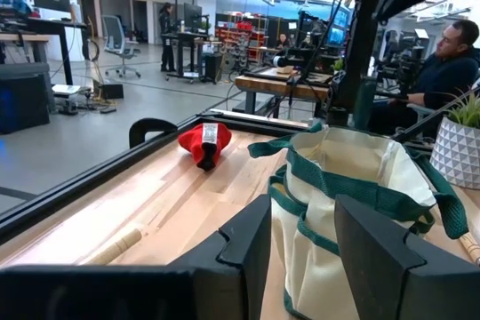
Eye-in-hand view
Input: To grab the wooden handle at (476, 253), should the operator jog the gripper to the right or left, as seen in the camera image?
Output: right
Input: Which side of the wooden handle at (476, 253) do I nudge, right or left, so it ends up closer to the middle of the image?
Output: right
